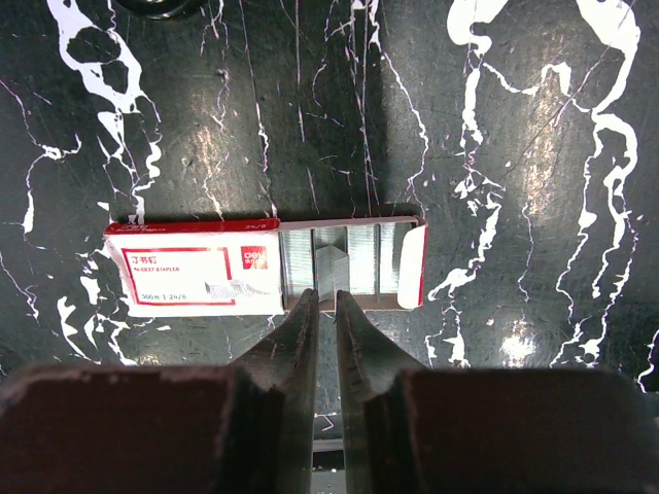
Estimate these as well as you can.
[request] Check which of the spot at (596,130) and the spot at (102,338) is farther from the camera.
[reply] the spot at (102,338)
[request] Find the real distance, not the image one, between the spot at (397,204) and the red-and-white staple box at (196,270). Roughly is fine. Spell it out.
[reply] eighty-five millimetres
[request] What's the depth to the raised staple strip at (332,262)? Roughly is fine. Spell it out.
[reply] one hundred sixty-eight millimetres
